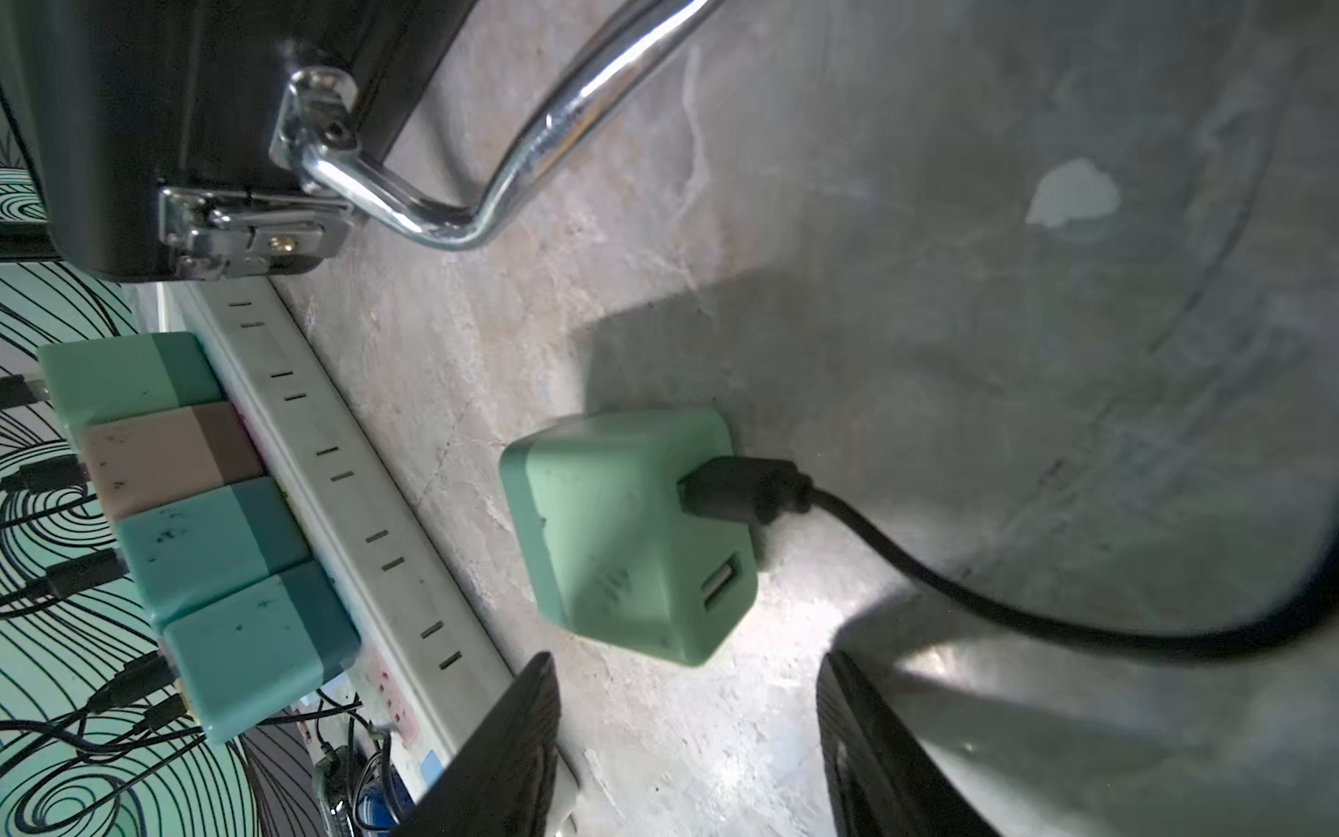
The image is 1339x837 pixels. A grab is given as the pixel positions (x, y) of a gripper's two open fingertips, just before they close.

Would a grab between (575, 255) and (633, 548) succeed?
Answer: No

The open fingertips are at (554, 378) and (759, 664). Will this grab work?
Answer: Yes

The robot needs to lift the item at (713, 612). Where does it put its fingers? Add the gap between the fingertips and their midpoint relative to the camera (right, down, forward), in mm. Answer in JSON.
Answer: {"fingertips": [[540, 382], [815, 640]], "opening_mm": 82, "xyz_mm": [-5, 17, 104]}

